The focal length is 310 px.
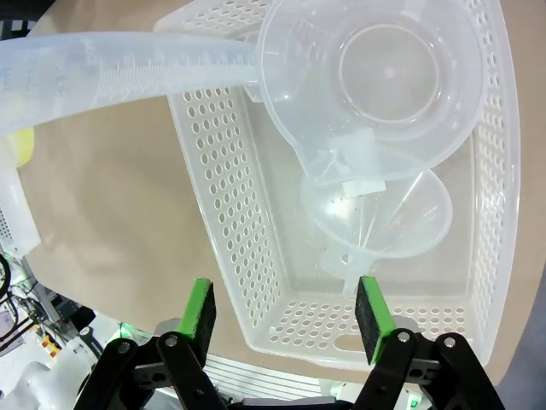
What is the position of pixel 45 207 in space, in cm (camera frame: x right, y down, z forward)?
(-48.8, -0.3, 52.7)

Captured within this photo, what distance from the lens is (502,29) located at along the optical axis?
0.343ft

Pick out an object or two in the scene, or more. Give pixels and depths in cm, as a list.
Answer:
- funnel (385, 214): 25.3 cm

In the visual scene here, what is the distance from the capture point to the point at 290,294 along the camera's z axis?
32.4 centimetres

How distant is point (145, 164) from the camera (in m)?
0.347

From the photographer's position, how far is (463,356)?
0.263 ft

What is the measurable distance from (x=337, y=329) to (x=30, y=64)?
28.7cm

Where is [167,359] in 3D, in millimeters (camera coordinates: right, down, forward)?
(-34, 47, 86)

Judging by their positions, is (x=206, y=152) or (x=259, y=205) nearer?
(x=206, y=152)

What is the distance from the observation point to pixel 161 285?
431mm

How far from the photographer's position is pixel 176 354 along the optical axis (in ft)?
0.288

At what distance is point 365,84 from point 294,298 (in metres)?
0.224

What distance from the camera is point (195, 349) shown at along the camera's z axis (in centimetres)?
10.1

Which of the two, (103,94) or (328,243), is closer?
(103,94)

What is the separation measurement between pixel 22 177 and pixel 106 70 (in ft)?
2.254

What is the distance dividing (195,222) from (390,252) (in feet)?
0.707

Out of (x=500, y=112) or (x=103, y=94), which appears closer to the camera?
(x=103, y=94)

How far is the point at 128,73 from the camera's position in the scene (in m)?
0.106
